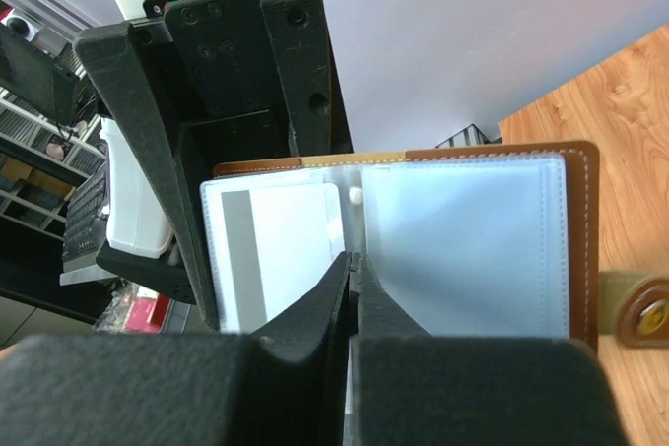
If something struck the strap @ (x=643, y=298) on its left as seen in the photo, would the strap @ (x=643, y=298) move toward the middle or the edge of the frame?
The edge
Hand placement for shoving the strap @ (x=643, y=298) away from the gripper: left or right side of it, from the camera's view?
Left
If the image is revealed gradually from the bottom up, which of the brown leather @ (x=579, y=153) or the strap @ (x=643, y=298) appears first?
The strap
